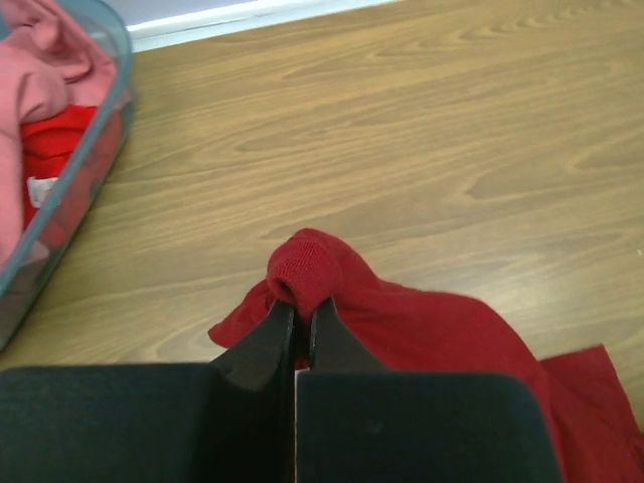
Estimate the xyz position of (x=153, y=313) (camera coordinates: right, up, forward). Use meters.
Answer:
(-0.144, -0.056, 0.330)

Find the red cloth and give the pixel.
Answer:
(423, 326)

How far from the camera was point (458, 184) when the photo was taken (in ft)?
1.183

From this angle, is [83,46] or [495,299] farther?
[83,46]

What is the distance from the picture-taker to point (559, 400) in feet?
0.946

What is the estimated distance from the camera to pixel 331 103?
0.388 m

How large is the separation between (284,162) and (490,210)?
19.3 centimetres

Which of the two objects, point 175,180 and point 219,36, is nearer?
point 175,180

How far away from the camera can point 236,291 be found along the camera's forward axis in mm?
334

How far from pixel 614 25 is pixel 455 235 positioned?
301 mm

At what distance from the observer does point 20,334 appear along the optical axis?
32.6cm

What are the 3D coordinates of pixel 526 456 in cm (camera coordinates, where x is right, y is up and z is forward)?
(1.5, -1.6, 2.9)

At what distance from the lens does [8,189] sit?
301 millimetres

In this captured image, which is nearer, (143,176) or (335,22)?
(143,176)

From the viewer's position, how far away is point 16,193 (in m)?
0.303

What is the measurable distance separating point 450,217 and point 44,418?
349mm

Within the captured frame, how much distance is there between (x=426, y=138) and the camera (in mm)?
375

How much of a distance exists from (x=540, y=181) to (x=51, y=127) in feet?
1.424
